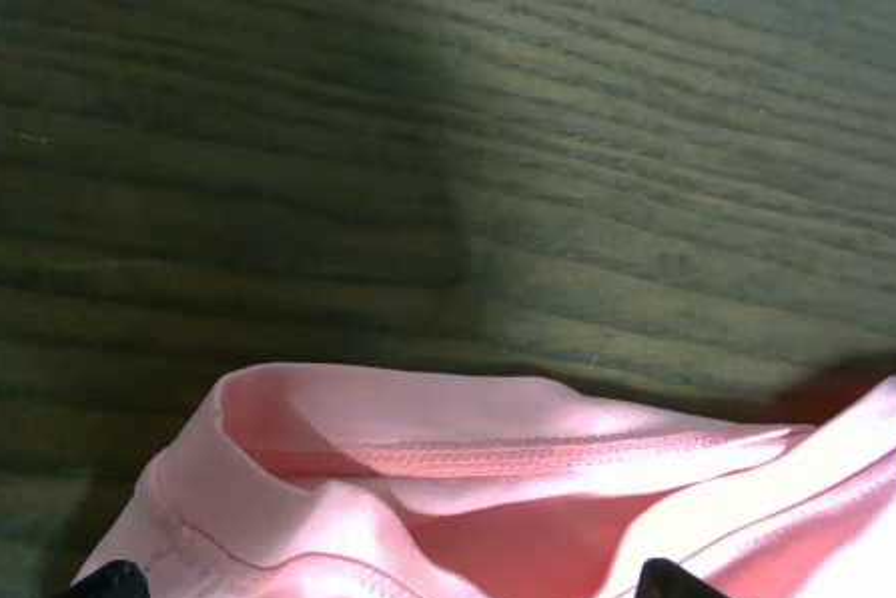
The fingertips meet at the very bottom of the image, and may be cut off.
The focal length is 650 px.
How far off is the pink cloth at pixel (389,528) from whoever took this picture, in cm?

12.4 cm

